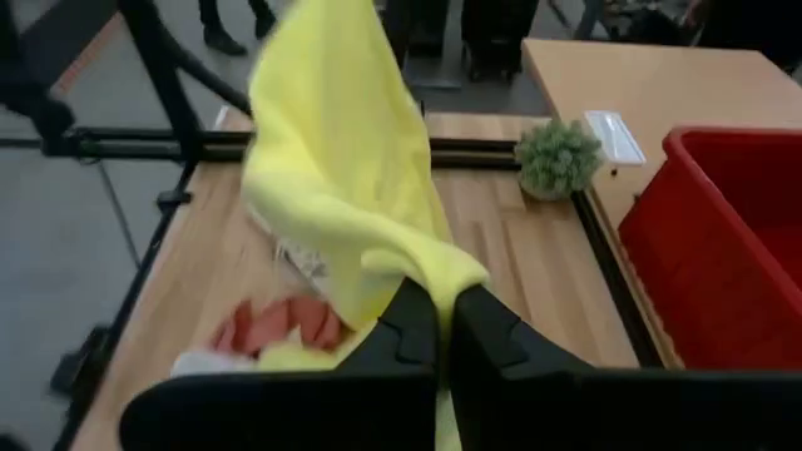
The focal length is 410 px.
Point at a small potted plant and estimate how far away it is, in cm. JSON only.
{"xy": [558, 158], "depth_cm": 67.2}
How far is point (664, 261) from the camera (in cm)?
59.5
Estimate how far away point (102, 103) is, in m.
2.107
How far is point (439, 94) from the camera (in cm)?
235.0
